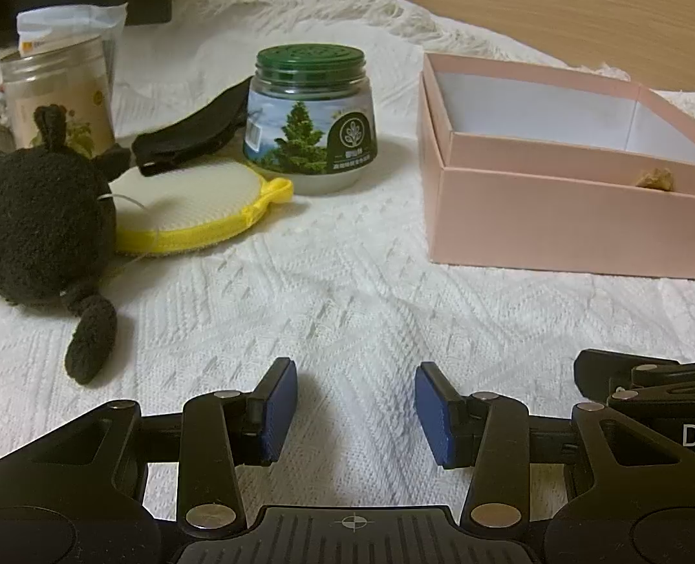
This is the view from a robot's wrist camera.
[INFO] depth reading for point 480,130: 376 mm
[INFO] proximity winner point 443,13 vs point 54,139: point 54,139
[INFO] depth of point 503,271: 226 mm
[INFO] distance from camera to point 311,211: 267 mm
